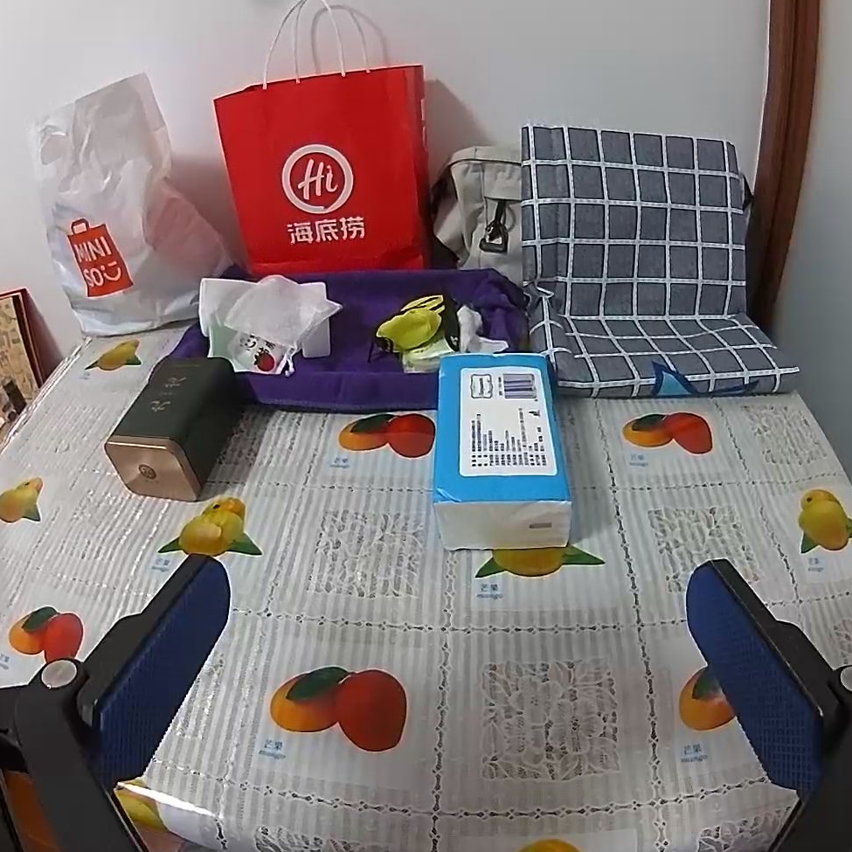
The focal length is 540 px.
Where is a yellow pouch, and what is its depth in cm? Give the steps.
Location: (416, 328)
Edges: (382, 345), (448, 306)
Size in the image = √((448 − 382)² + (345 − 306)²) = 77 px
Real size ≈ 7.5 cm
Depth = focal length × real size / size in the image = 540 × 7.5 / 77 = 52.6 cm
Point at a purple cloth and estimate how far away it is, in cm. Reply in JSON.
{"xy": [353, 380], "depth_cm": 47.2}
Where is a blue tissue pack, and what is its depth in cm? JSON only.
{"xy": [503, 450], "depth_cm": 36.5}
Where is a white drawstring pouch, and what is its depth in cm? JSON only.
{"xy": [274, 310], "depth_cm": 52.3}
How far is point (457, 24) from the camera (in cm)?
55.4
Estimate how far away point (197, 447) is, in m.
0.41
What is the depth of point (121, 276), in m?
0.55
